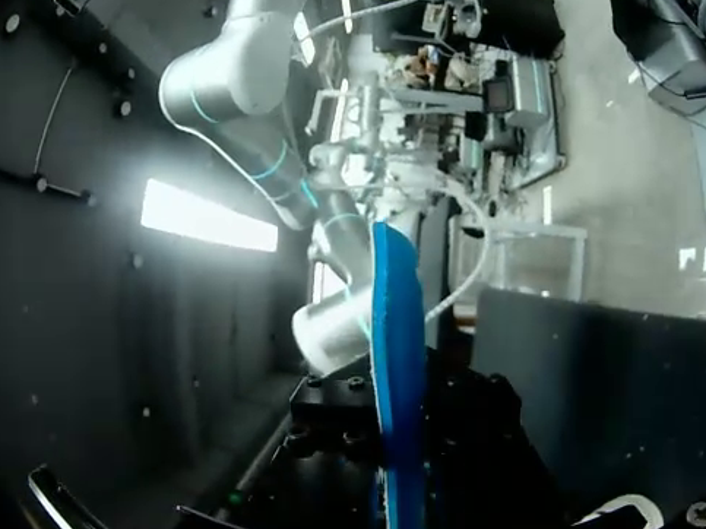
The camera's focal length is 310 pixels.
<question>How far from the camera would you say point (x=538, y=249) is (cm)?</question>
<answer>160.9 centimeters</answer>
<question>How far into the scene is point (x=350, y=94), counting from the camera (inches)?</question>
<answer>69.6 inches</answer>
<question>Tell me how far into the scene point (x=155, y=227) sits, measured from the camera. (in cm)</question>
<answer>167.7 centimeters</answer>
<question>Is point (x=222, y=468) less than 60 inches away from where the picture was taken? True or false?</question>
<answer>false</answer>
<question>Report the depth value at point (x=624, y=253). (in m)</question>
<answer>0.865 meters</answer>
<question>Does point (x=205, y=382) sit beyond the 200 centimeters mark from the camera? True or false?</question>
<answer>true</answer>
